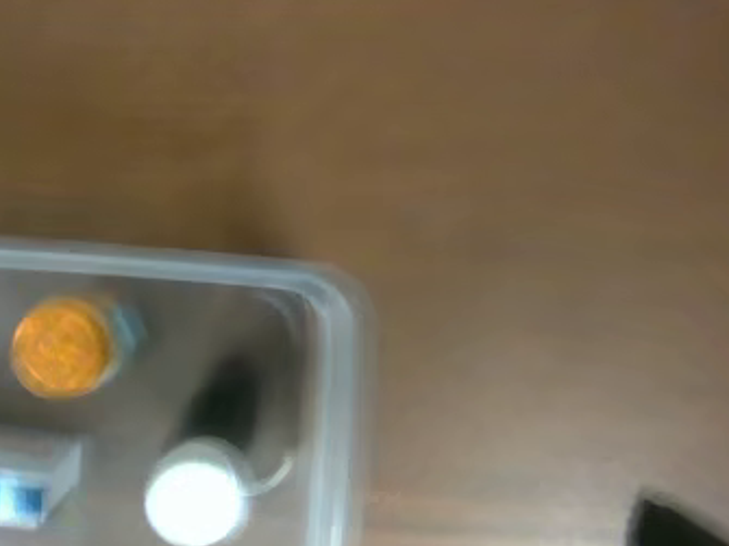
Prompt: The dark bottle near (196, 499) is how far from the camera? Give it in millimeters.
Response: approximately 223 millimeters

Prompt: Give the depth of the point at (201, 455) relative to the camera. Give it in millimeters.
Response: approximately 227 millimeters

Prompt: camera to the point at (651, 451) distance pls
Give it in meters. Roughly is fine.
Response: approximately 0.36 meters

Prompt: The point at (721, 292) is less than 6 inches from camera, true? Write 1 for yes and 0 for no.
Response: 0

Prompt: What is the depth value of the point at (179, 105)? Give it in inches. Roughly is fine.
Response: approximately 13 inches

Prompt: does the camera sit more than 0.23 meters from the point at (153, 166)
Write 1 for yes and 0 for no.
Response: 1

